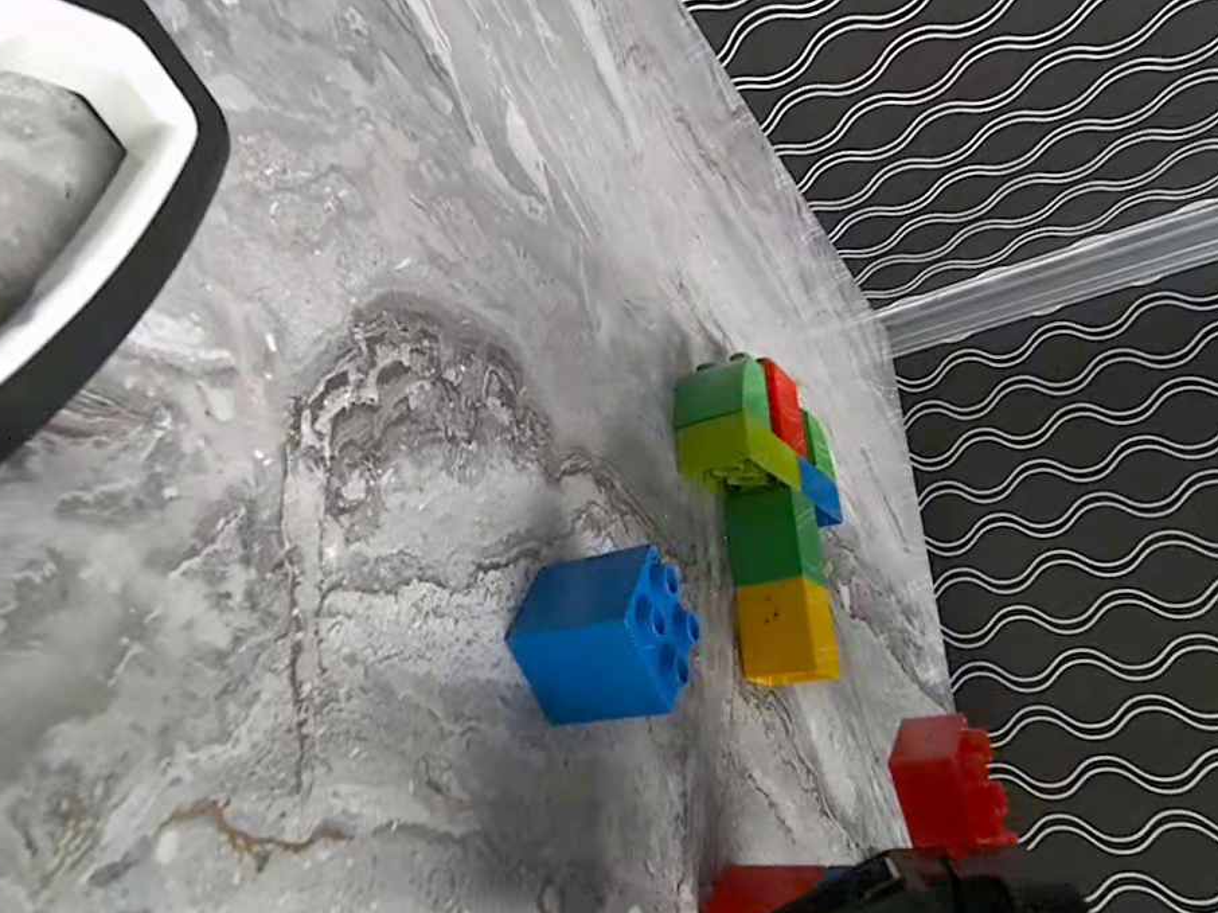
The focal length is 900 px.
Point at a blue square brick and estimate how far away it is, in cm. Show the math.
Position in the image: (601, 635)
Opposite edges: (516, 659), (697, 620)
Apparent size = √((697 − 516)² + (659 − 620)²) = 185 px
True size ≈ 5.1 cm
Distance = focal length × true size ÷ apparent size = 900 × 5.1 ÷ 185 = 24.8 cm
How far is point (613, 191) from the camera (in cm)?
38.7
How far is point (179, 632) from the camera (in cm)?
16.7
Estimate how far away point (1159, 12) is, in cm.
61.4
